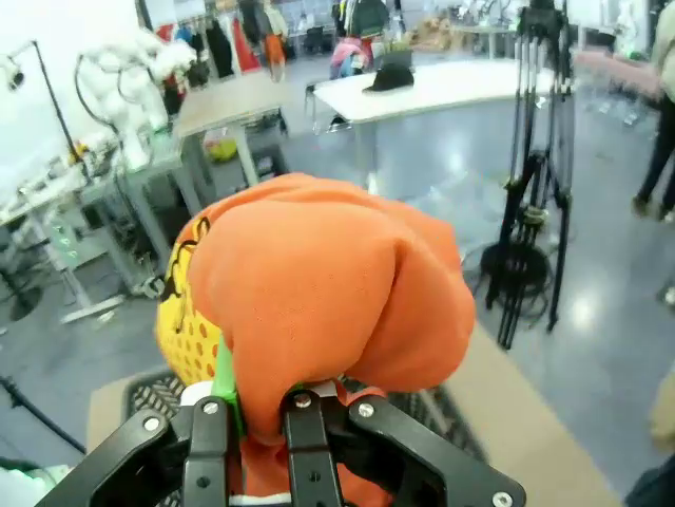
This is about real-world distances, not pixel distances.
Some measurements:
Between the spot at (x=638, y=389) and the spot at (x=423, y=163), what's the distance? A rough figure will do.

2.2 m

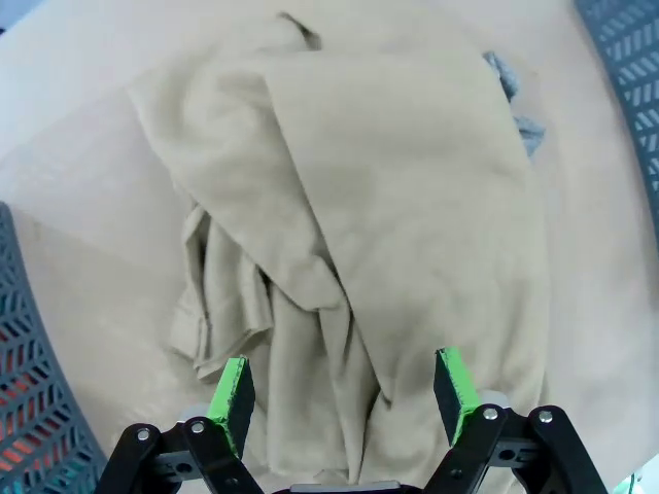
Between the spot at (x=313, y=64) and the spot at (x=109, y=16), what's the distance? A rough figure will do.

0.2 m

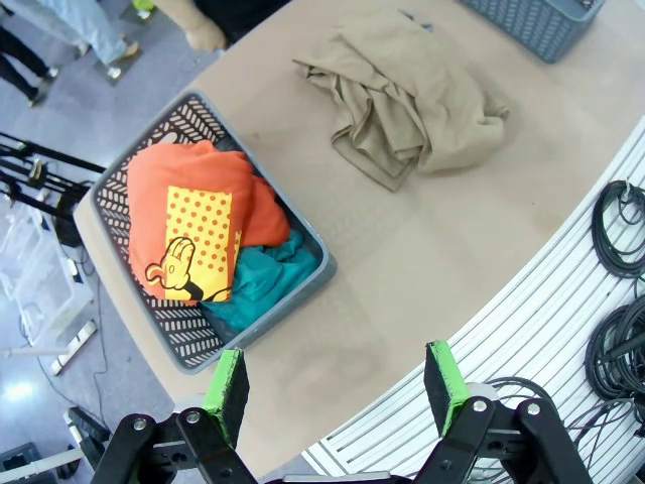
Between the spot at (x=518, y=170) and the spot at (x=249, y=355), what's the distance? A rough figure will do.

0.5 m

